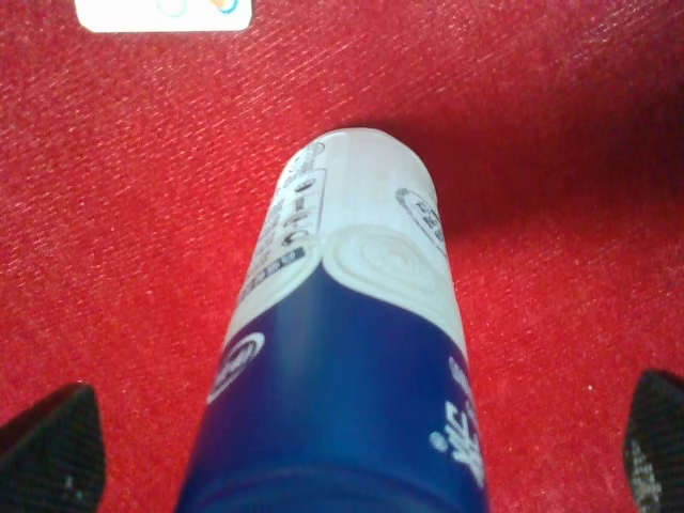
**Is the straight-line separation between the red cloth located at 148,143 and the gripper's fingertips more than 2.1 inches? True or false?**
true

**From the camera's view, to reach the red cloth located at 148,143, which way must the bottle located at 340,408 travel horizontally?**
left

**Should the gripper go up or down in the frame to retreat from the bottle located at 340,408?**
down

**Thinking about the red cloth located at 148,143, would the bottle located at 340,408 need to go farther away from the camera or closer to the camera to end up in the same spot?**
farther

